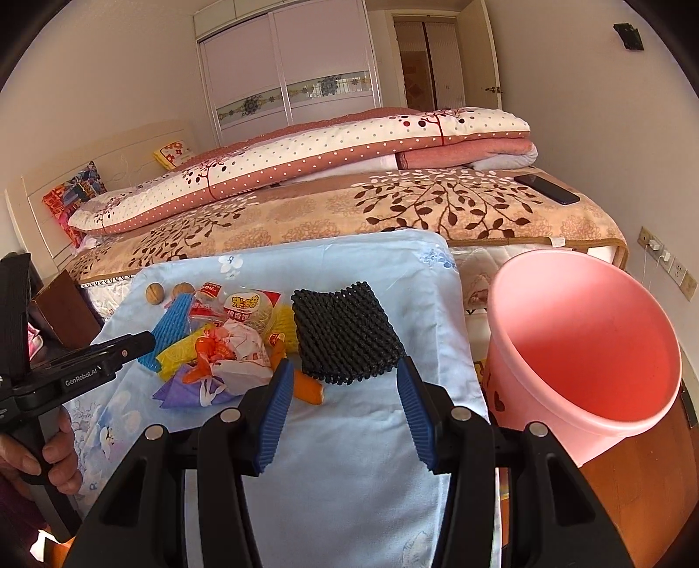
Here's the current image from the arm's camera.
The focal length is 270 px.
I'd like the distance from the camera to point column 548, row 278.
A) 15.2 centimeters B) 24.0 centimeters C) 37.8 centimeters D) 59.5 centimeters
B
Please determine how far apart the orange-and-white plastic bag at column 232, row 358 and the snack packet at column 250, row 306 are.
A) 25.9 centimeters B) 4.4 centimeters C) 14.4 centimeters D) 8.0 centimeters
D
Can you tell how far the orange-and-white plastic bag at column 232, row 358 is from the camera?
A) 34.2 centimeters B) 66.7 centimeters C) 17.5 centimeters
C
